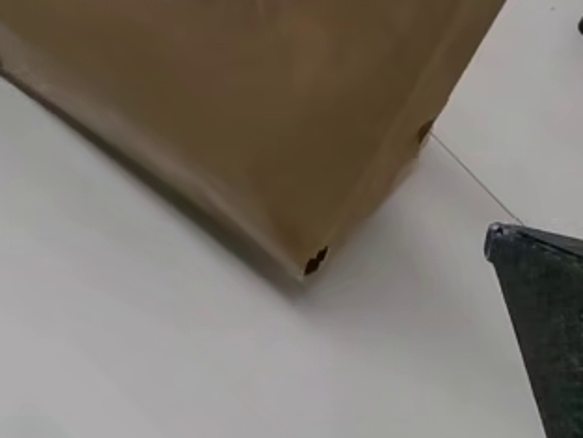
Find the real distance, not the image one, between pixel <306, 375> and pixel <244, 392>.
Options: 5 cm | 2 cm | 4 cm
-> 2 cm
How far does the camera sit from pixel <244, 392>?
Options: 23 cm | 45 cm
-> 23 cm
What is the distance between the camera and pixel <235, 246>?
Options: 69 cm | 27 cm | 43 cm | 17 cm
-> 27 cm
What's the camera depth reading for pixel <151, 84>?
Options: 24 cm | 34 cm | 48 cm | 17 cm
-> 24 cm
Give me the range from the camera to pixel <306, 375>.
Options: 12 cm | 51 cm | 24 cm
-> 24 cm
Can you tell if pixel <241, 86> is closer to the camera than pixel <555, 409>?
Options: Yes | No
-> No
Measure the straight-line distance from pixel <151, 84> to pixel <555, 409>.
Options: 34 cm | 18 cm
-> 18 cm
